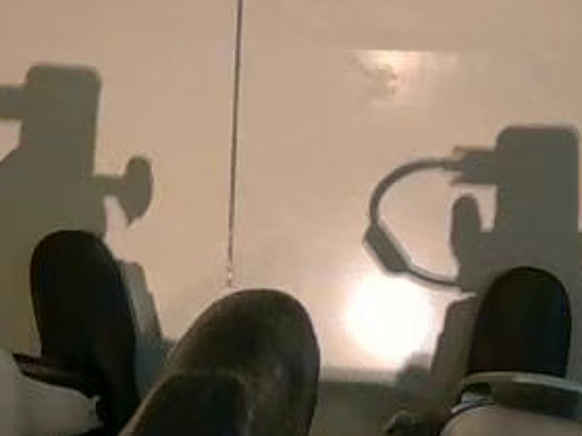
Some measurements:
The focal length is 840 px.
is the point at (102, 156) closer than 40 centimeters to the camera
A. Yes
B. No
B
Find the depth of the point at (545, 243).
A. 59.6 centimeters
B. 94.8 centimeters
A
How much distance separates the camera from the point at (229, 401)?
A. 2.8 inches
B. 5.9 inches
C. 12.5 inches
A
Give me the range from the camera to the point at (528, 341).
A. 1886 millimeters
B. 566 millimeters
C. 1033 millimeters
B
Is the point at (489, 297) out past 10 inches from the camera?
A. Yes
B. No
A
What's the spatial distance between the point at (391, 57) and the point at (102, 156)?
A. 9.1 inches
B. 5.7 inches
A
